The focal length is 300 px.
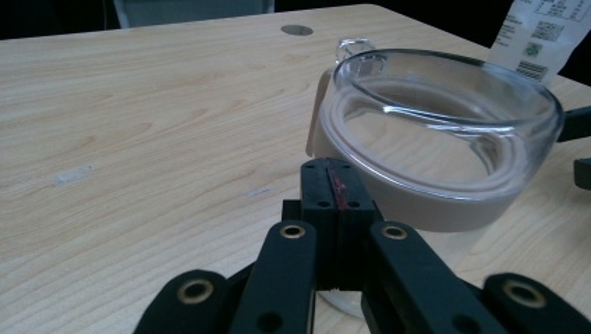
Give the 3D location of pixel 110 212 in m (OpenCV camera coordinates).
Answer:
(-0.114, 0.028, 0.186)

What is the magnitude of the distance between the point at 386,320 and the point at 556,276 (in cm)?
18.1

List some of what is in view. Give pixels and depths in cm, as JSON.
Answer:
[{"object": "carton", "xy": [544, 35], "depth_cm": 29.2}]

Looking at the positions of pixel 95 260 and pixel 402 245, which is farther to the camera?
pixel 95 260

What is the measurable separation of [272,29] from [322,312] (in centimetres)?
40.9

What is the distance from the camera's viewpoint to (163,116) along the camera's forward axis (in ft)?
0.867

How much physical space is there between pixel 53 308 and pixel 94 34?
36.4cm

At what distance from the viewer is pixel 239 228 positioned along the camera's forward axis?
18.5 centimetres

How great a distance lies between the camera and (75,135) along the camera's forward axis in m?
0.235

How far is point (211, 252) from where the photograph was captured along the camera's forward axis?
0.172 metres

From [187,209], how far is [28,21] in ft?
4.965

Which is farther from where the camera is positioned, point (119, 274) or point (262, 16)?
point (262, 16)

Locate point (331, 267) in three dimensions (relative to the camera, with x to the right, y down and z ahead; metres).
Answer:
(0.010, 0.028, 0.083)

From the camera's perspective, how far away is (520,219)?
0.211 m

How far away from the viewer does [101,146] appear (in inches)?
8.99

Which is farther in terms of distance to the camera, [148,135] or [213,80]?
[213,80]

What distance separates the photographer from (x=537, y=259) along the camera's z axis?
187mm

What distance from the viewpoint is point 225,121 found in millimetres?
267
